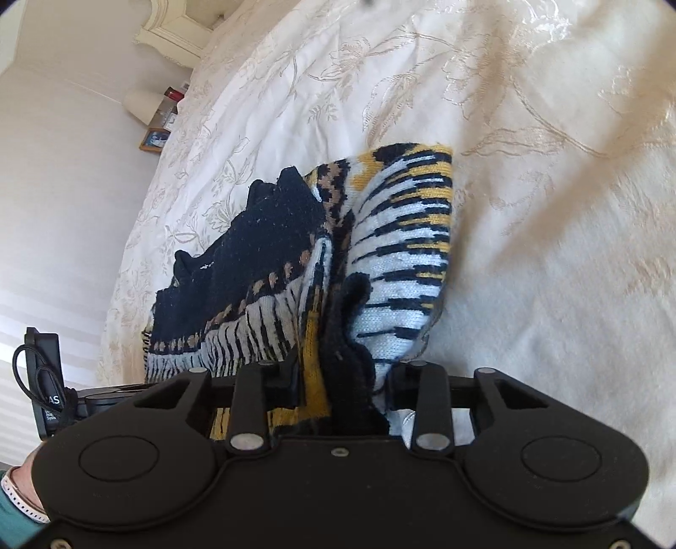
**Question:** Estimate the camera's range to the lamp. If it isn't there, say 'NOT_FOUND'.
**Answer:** 136.7 centimetres.

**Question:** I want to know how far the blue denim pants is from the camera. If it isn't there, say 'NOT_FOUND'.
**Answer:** NOT_FOUND

